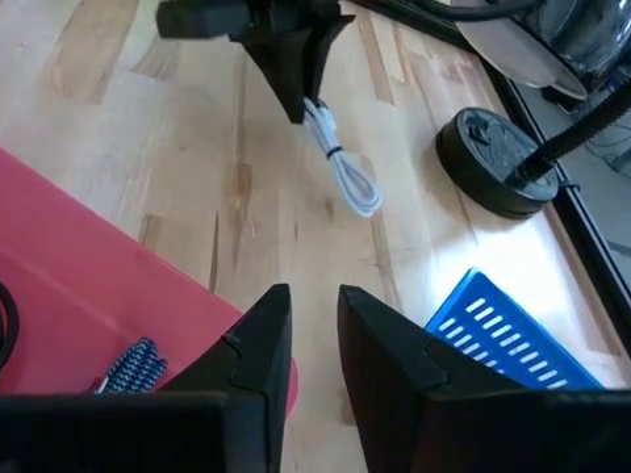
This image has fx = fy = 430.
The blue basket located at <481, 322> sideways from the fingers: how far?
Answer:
Probably 11.3 cm to the right.
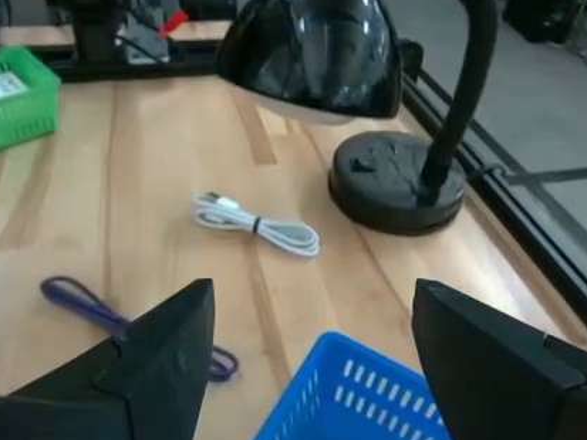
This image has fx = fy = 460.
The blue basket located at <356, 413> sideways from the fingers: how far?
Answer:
Probably 3.6 cm to the right.
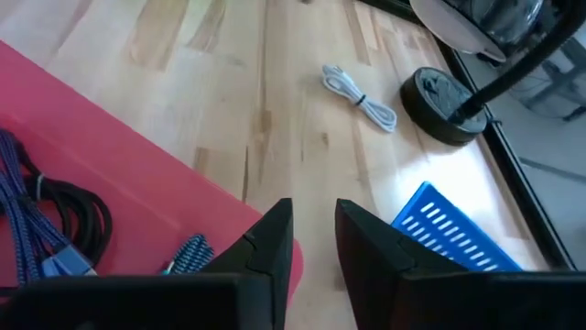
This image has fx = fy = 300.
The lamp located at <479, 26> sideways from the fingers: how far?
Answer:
Probably 15.2 cm to the right.
